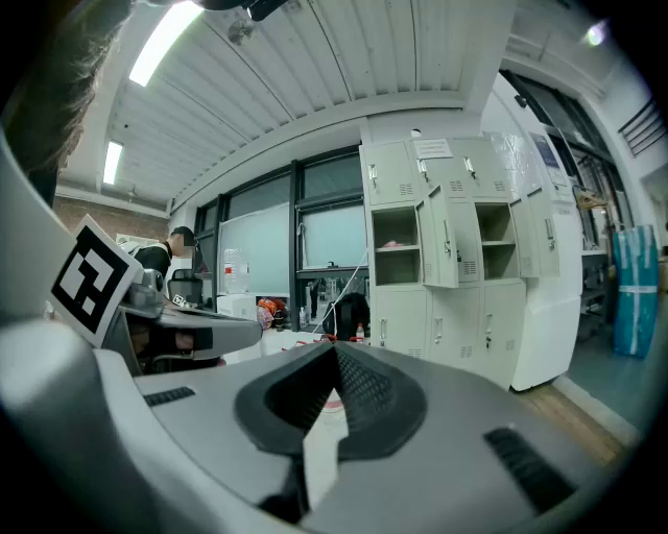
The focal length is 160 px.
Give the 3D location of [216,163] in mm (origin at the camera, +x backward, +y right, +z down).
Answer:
(-1954, -1931, -1644)

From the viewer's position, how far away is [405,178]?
78.2 centimetres

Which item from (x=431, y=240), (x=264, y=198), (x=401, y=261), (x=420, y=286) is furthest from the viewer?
(x=264, y=198)

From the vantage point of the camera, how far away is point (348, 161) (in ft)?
5.794

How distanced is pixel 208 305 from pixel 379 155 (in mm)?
3492

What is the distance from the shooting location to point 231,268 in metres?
1.336

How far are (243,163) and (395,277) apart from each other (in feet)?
8.101

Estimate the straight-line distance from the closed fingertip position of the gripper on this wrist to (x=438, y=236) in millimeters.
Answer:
686

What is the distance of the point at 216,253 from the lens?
92.65 inches

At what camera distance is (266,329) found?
1727 mm

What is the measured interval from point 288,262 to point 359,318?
42.49 inches

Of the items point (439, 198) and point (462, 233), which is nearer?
point (439, 198)

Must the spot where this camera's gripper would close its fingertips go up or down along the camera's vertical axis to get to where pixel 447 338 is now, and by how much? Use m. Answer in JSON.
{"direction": "down", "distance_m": 0.333}

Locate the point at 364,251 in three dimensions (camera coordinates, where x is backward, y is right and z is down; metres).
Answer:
(-1.593, 0.307, -0.121)

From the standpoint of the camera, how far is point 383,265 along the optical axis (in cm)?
119.2

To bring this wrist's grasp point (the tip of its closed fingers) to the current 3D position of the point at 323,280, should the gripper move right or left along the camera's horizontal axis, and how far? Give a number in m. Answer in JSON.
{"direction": "left", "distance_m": 0.128}

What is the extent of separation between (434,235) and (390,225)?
1.943 ft

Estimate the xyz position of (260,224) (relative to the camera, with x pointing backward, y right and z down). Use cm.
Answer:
(-209.4, -106.1, -55.6)

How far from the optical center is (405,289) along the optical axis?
759mm

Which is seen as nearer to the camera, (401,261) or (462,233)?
(462,233)

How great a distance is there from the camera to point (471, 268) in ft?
2.136

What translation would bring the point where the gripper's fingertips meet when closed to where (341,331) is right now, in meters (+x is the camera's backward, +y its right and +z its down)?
(-1.148, 0.066, 0.511)

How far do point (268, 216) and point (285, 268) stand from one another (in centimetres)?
79.4

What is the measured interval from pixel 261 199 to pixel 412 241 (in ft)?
7.109

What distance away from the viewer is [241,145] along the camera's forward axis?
173.3cm

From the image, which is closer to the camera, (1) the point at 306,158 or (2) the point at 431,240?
(2) the point at 431,240

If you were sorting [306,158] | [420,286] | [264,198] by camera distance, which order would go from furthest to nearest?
[264,198]
[306,158]
[420,286]
